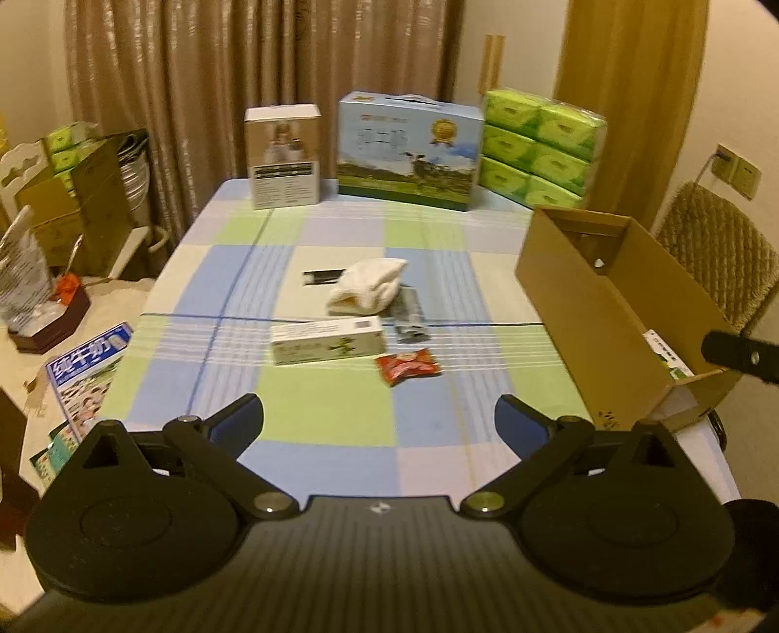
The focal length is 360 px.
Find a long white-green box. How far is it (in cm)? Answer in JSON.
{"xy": [326, 344], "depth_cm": 40.8}
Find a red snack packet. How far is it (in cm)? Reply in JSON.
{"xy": [408, 368], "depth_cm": 40.2}
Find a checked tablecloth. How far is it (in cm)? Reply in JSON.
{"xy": [341, 414], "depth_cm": 36.7}
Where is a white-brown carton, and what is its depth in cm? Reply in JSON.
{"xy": [284, 156], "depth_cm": 61.6}
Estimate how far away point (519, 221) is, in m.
0.724
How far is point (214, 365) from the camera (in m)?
0.398
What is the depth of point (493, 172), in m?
0.797
